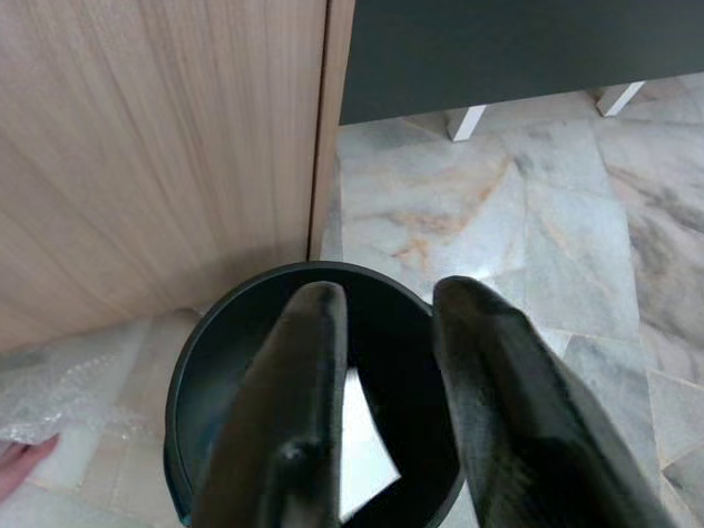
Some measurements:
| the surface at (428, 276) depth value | 80.6 cm. |
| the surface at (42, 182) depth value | 35.3 cm. |
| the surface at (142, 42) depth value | 27.1 cm. |
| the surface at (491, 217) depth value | 86.9 cm. |
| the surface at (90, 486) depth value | 60.7 cm. |
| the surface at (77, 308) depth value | 59.1 cm. |
